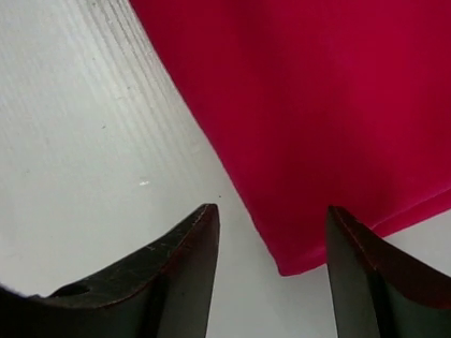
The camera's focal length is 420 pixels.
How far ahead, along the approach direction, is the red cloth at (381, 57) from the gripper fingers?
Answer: 58 millimeters
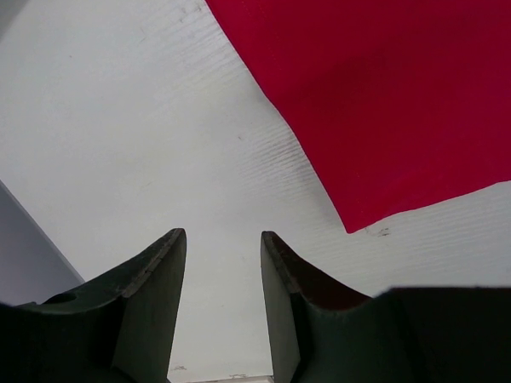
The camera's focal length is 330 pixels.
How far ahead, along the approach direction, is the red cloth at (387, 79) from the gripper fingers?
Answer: 87 millimeters
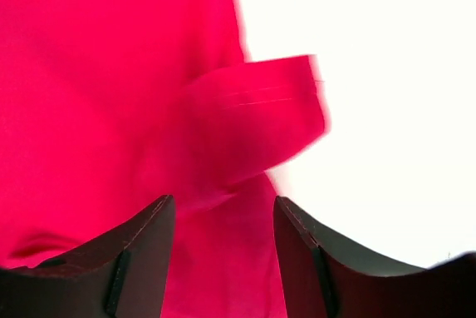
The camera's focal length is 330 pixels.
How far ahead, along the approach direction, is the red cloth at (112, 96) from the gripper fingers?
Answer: 67 millimeters
